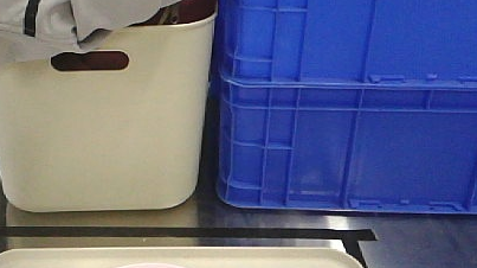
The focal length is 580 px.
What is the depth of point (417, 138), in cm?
63.4
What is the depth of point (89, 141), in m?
0.617
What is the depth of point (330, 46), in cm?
58.7
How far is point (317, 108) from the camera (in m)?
0.614
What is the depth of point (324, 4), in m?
0.567
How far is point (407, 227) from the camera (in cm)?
65.2
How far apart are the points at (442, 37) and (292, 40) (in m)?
0.149
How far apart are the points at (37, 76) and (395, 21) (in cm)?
35.9
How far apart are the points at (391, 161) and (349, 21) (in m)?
0.178
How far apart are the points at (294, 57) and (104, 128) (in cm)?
20.9
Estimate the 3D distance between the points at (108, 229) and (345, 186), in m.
0.273
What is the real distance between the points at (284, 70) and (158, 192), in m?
0.196
